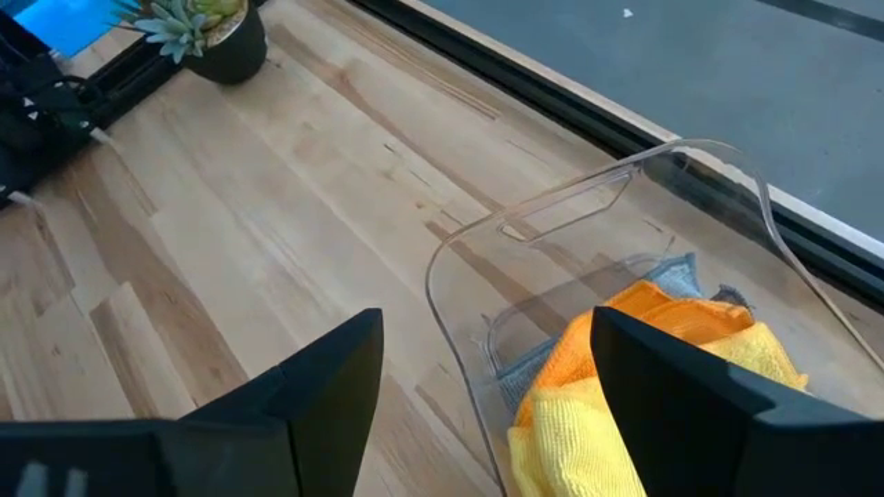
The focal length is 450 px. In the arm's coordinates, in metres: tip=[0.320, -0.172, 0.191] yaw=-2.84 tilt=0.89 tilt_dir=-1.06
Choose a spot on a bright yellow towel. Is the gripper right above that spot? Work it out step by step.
Bright yellow towel: pixel (573, 442)
Going straight down, the gripper lands at: (534, 406)
Error right in the image ≈ 0.016 m
Error up in the image ≈ -0.016 m
Image right, in the arm's axes = (cos(yaw), sin(yaw)) = (cos(-2.84), sin(-2.84)) = (-0.955, -0.297)
Image up, in the arm's axes = (-sin(yaw), cos(yaw)) = (0.297, -0.955)
Move = error right · image right + error up · image up = 0.016 · (-0.955, -0.297) + (-0.016) · (0.297, -0.955) = (-0.020, 0.011) m
Target = tip + move = (0.320, -0.172) + (-0.020, 0.011) = (0.300, -0.161) m
Length of the move = √((-0.020)² + 0.011²) = 0.023 m
Lined up (within 0.02 m)? 0.023 ≥ 0.02, so no
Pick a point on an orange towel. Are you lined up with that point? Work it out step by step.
Orange towel: pixel (683, 318)
Going straight down, the gripper lands at: (534, 406)
Error right in the image ≈ 0.081 m
Error up in the image ≈ 0.047 m
Image right, in the arm's axes = (cos(yaw), sin(yaw)) = (cos(-2.84), sin(-2.84)) = (-0.955, -0.297)
Image up, in the arm's axes = (-sin(yaw), cos(yaw)) = (0.297, -0.955)
Move = error right · image right + error up · image up = 0.081 · (-0.955, -0.297) + 0.047 · (0.297, -0.955) = (-0.063, -0.069) m
Target = tip + move = (0.320, -0.172) + (-0.063, -0.069) = (0.257, -0.241) m
Length of the move = √((-0.063)² + (-0.069)²) = 0.093 m
Lined up (within 0.02 m)? 0.093 ≥ 0.02, so no
